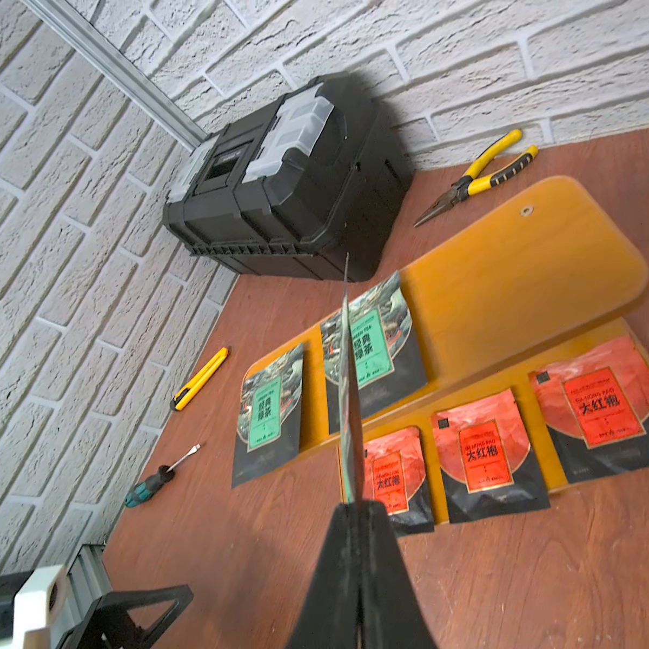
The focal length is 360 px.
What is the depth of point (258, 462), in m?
0.272
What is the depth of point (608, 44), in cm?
34.3
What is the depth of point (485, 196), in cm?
45.3
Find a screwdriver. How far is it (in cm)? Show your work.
Pixel: (149, 488)
Edge pixels: (125, 505), (199, 448)
Apparent span = √((199 − 125)² + (505 − 448)²) = 93 px
Actual span ≈ 15.3 cm
Depth = focal length × actual span ÷ apparent span = 360 × 15.3 ÷ 93 = 59.2 cm
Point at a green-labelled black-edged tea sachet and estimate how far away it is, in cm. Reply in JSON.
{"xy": [272, 390], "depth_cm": 29.3}
